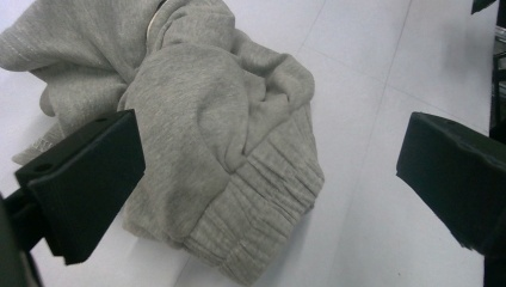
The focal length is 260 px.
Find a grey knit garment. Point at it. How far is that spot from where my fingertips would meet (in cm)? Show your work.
Where the fingertips would meet: pixel (264, 132), depth ≈ 10.8 cm
Grey knit garment: pixel (216, 92), depth ≈ 14.5 cm
Forward = object depth - fingertip depth = 14.5 - 10.8 = 3.7 cm
Right of the fingertips ≈ -2.5 cm
Down from the fingertips ≈ -2.4 cm
Distance = √(forward² + right² + down²) = √(3.7² + (-2.5)² + (-2.4)²) = 5.1 cm
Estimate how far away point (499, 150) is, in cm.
6.5
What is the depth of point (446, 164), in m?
0.071
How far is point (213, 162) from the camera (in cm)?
12.7
